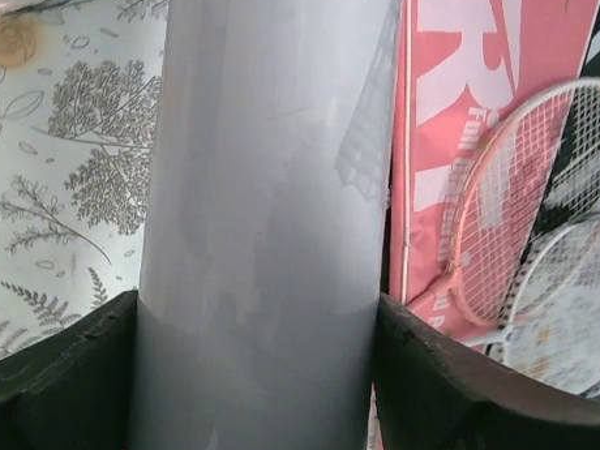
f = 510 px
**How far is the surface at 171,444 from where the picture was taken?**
Maybe 4.3 in.

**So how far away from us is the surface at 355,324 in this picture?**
4.7 in from the camera.

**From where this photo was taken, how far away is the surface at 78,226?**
It's 10.1 in away.

